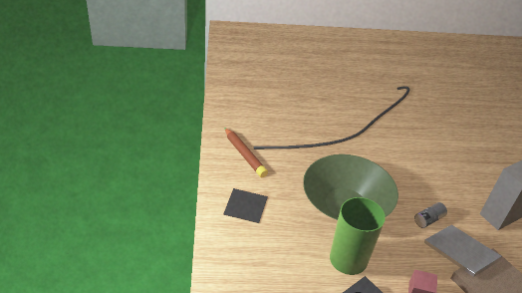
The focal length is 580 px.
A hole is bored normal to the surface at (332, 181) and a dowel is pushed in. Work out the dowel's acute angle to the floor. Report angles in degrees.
47
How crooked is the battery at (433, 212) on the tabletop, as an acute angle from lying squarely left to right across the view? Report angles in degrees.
35
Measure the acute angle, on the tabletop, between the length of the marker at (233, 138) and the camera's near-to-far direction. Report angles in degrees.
36
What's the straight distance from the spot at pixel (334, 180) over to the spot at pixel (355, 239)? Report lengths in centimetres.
20
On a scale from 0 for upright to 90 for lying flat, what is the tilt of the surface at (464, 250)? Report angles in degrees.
76
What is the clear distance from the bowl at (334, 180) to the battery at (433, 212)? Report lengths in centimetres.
4
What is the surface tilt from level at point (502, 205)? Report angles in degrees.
90
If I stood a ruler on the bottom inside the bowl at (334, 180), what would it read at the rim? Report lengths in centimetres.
4
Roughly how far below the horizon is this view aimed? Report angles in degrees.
42
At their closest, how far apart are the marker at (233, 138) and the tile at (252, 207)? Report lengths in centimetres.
4
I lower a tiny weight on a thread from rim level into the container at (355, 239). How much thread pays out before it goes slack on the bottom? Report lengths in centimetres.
10
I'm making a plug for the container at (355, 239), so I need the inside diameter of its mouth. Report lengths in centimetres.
6
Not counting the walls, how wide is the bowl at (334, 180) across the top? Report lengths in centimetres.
15
